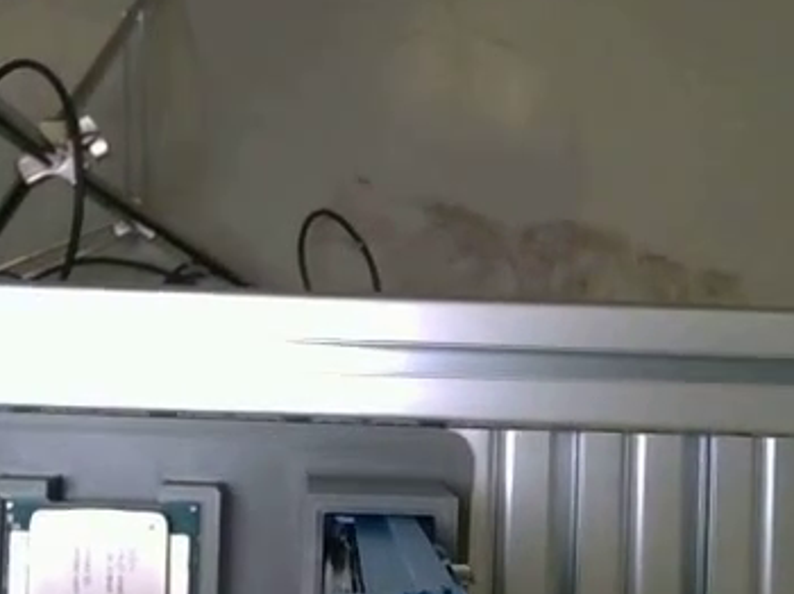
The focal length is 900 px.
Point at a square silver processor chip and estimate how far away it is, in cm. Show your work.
Location: (94, 561)
Edges: (26, 587), (166, 587)
Apparent size = 166 - 26 = 140 px
Actual size ≈ 3.8 cm
Distance from the camera = focal length * actual size / apparent size = 900 * 3.8 / 140 = 24.4 cm
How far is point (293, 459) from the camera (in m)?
0.25
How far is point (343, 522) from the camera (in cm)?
22.9
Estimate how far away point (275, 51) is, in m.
1.11
